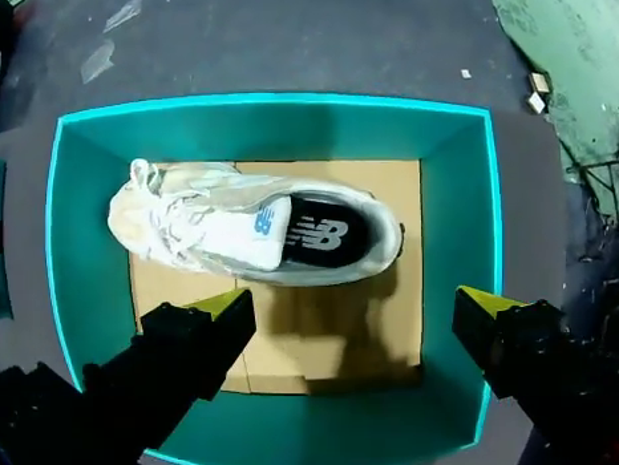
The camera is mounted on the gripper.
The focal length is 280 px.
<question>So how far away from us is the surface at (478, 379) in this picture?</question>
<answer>18.1 centimetres</answer>
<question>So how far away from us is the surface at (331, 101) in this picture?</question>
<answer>16.5 centimetres</answer>
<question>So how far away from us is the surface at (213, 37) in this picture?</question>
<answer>94.8 centimetres</answer>
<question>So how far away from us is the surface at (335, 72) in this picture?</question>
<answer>106.4 centimetres</answer>
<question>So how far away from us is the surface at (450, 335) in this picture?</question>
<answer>23.7 centimetres</answer>
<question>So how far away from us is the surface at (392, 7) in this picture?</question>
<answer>105.7 centimetres</answer>
